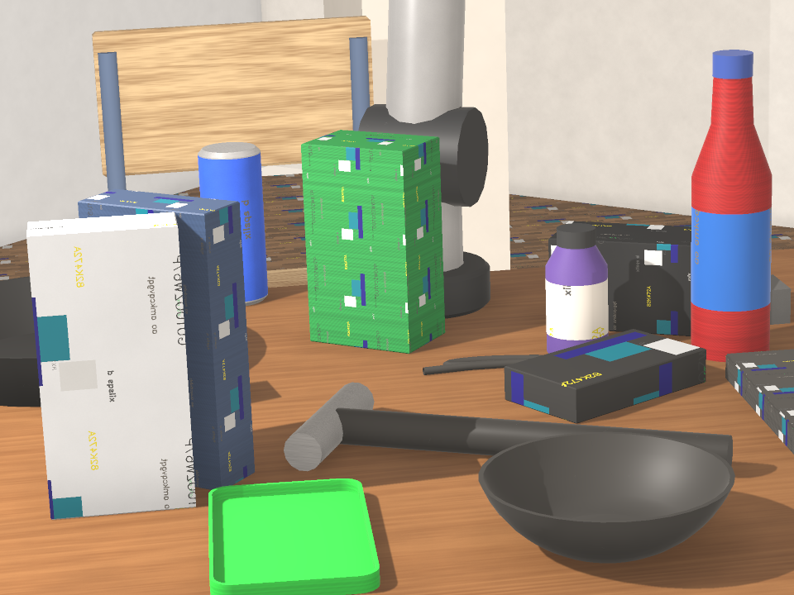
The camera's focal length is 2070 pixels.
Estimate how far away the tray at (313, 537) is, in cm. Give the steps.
Actual size ~ 10.0 cm
Edge pixels: (208, 539), (372, 536)
Size in the image = sqrt((372 - 208)**2 + (539 - 536)**2) = 164 px
Depth = focal length * actual size / size in the image = 2070 * 10.0 / 164 = 126.2 cm
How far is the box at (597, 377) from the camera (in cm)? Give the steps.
Actual size ~ 14.7 cm
Edge pixels: (514, 402), (702, 347)
Size in the image = sqrt((702 - 514)**2 + (402 - 347)**2) = 196 px
Depth = focal length * actual size / size in the image = 2070 * 14.7 / 196 = 155.2 cm
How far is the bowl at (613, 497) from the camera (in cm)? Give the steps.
Actual size ~ 13.7 cm
Edge pixels: (487, 497), (725, 497)
Size in the image = 725 - 487 = 238 px
Depth = focal length * actual size / size in the image = 2070 * 13.7 / 238 = 119.2 cm
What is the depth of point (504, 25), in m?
3.36
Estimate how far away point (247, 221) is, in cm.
174.2
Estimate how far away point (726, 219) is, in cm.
153.6
